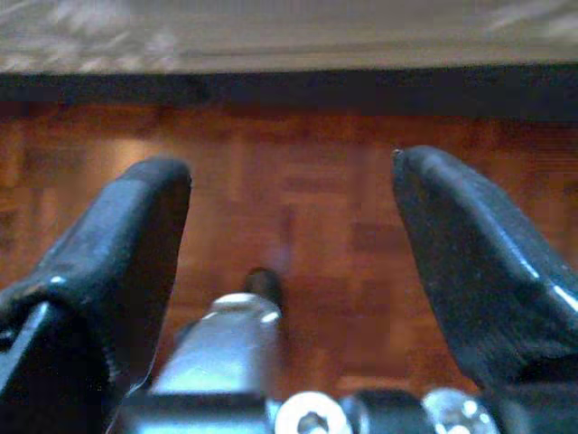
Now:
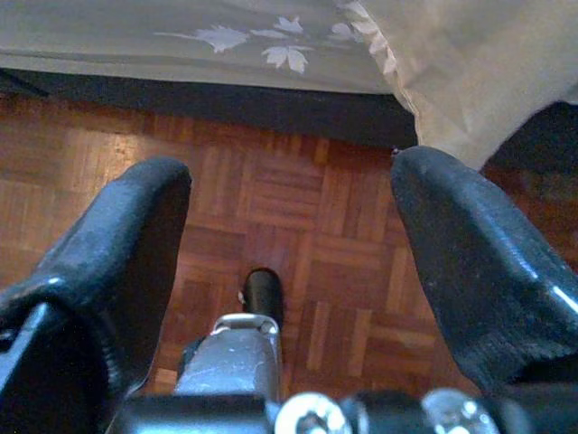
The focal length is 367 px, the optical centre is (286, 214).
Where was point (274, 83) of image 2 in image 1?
[541, 60]
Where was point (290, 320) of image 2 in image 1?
hidden
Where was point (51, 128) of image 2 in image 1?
[209, 127]
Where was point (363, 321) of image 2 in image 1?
hidden
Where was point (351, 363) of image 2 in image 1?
hidden
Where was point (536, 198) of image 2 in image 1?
out of view
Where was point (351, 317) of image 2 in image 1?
hidden
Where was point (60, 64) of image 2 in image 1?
[303, 54]
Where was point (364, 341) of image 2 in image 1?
hidden
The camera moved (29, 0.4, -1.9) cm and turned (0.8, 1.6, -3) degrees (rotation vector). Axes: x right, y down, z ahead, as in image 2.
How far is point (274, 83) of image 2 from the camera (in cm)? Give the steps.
In image 1: (541, 60)
Lens distortion: small
With the camera's turn undone = (541, 60) rotated by (-0.8, -1.6, 3) degrees = (532, 82)
Shift in x = 532 - 274 = 258 px
Pixels from centre = 532 - 286 = 246 px
Depth = (focal length · move right - pixels from centre · move ahead) / shift = (367 · 29 - 246 · (-1.9)) / 258 = (10643 - (-467.4)) / 258 = 11110.4 / 258 = 43.1 cm
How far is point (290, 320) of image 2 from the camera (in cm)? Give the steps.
In image 1: hidden, so can't triangulate
Estimated depth ≈ 69.2 cm
